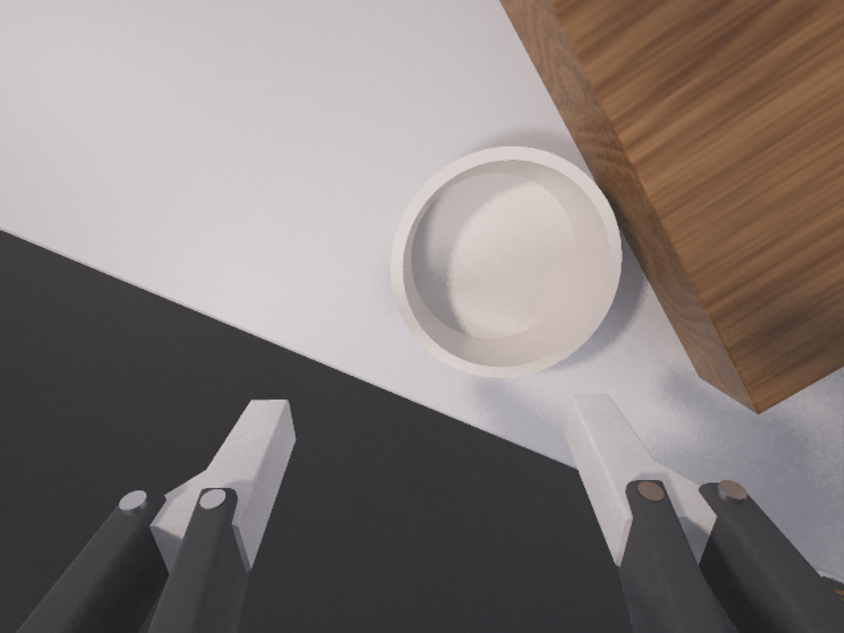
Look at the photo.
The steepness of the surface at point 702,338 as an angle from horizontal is 90 deg.
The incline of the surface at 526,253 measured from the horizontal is 0 deg.
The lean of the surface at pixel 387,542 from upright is 0 deg.
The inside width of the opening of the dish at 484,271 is 7.6 centimetres.
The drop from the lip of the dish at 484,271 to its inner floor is 2.5 centimetres.
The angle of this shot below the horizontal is 75 deg.
